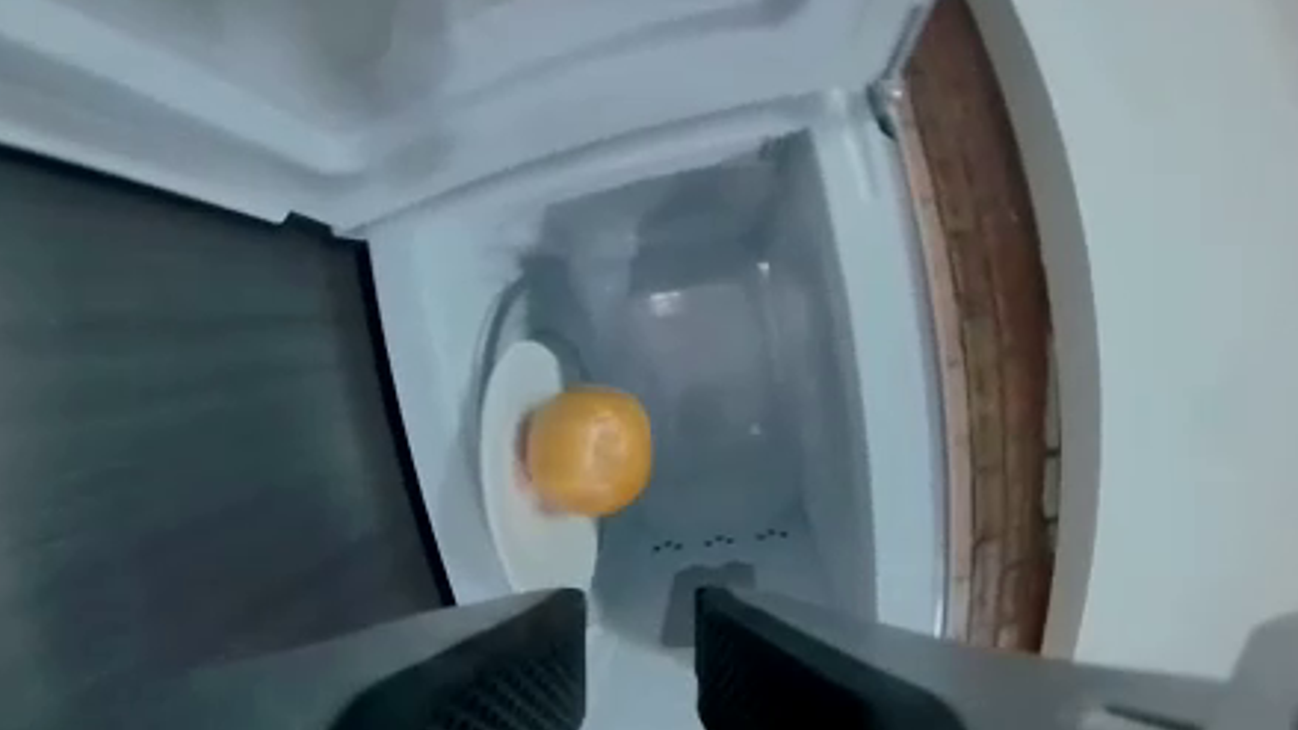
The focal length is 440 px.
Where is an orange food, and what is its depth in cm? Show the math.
Location: (586, 435)
Endpoints: (524, 452), (651, 452)
Size in pixels = 651 - 524 = 127 px
True size ~ 6.4 cm
Depth = focal length * true size / size in pixels = 440 * 6.4 / 127 = 22.2 cm
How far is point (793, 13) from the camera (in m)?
0.10
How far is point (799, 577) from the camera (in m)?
0.33
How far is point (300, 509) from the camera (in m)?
0.15
